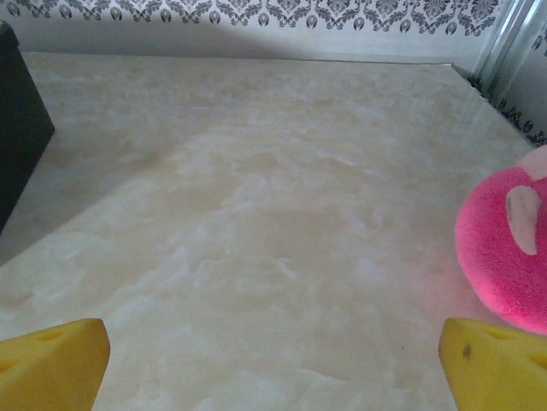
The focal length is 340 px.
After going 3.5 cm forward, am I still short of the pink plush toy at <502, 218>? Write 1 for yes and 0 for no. 1
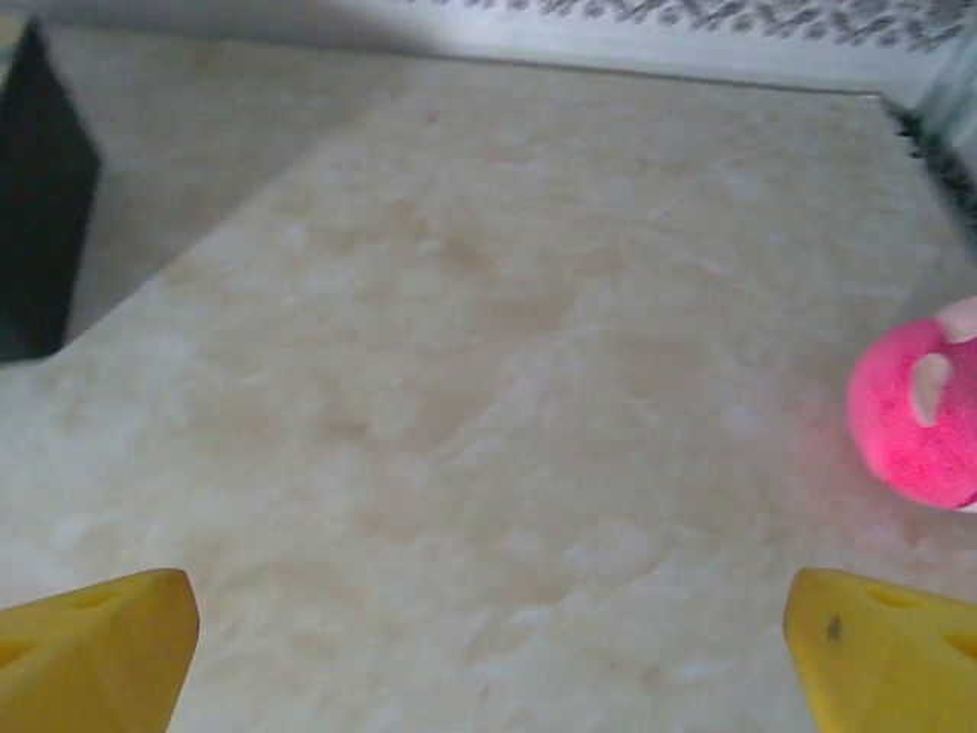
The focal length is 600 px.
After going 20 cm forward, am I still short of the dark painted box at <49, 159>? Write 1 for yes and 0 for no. 1
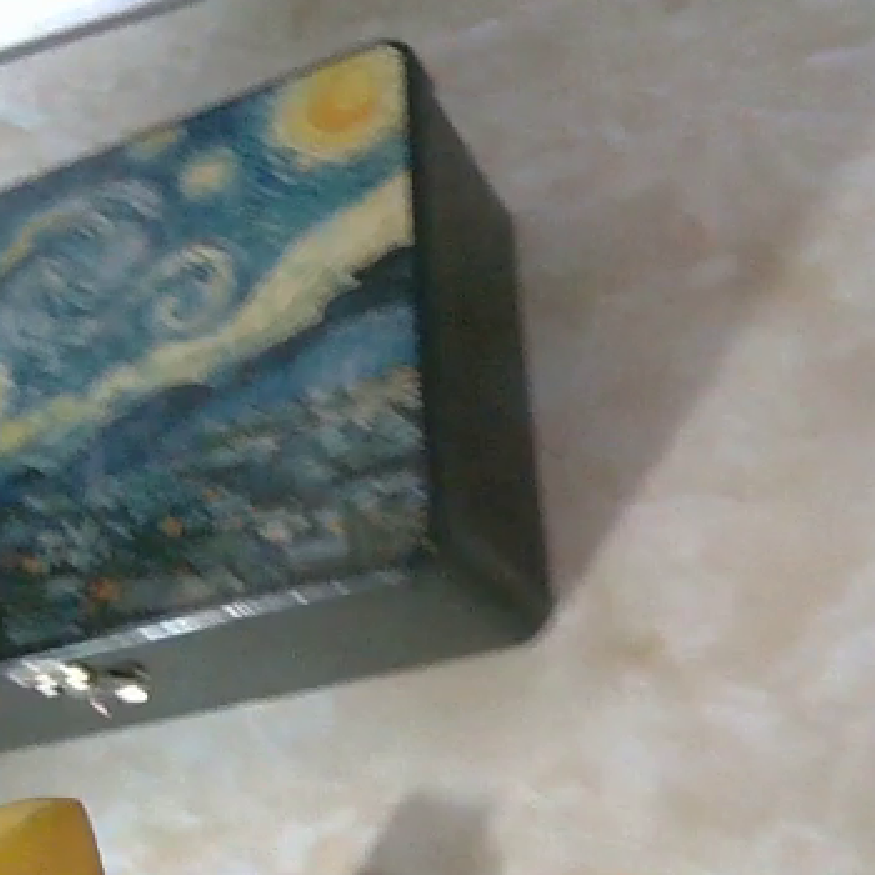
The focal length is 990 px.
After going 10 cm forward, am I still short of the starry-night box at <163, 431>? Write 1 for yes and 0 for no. 1
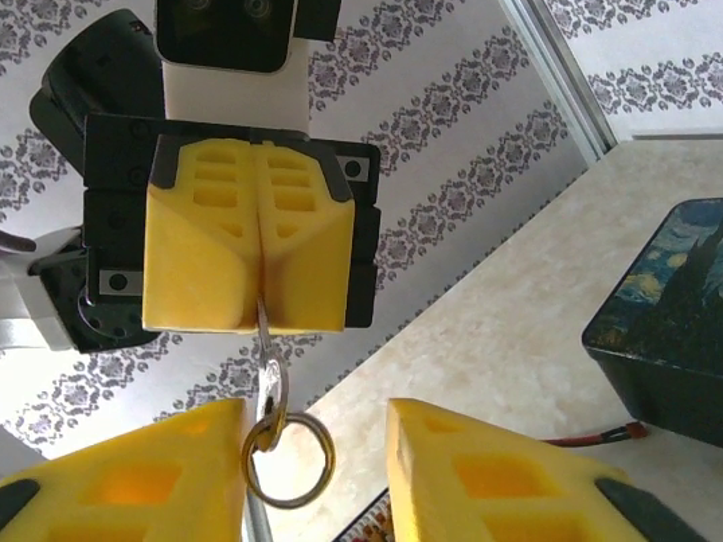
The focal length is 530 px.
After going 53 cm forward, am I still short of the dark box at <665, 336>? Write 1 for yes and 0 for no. 0
